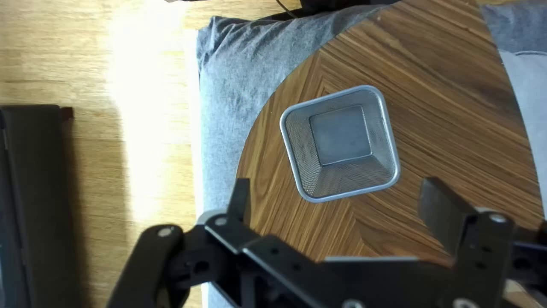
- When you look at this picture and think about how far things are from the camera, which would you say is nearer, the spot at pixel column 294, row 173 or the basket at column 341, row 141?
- The closer one is the spot at pixel column 294, row 173.
